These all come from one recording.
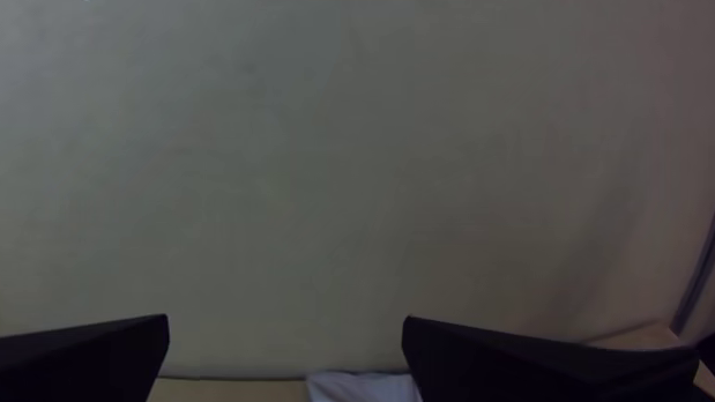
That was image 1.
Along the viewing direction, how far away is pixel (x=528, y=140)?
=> ~474 millimeters
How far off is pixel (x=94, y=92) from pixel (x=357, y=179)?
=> ~296 millimeters
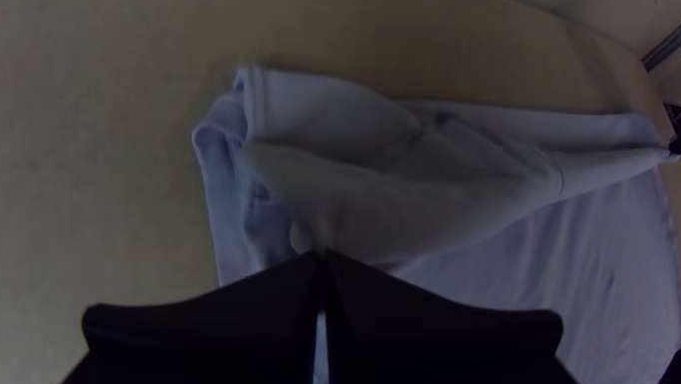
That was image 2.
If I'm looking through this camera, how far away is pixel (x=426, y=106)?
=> ~248 millimeters
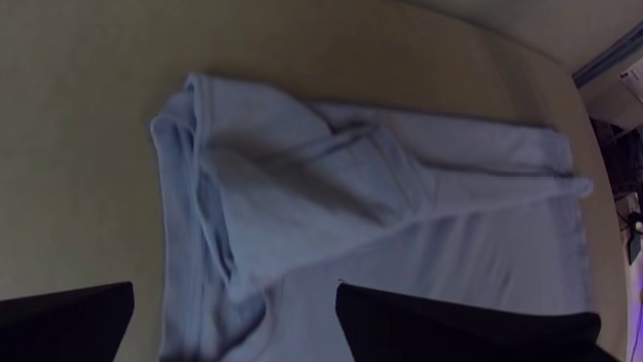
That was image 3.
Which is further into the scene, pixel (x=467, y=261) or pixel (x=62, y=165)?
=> Pixel (x=467, y=261)
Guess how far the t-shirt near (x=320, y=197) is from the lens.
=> ~245 millimeters
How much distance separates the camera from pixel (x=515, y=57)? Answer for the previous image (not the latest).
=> ~322 millimeters
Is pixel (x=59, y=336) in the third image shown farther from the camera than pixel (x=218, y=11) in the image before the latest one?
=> No
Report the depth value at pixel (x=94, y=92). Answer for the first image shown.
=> ~329 millimeters
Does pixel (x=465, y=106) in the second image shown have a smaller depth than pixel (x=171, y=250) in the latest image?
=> No
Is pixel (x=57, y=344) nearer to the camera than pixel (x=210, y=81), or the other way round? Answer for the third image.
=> Pixel (x=57, y=344)
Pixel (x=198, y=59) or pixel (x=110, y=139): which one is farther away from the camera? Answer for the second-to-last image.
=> Pixel (x=198, y=59)
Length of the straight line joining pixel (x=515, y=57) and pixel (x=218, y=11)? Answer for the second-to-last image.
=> ~303 millimeters
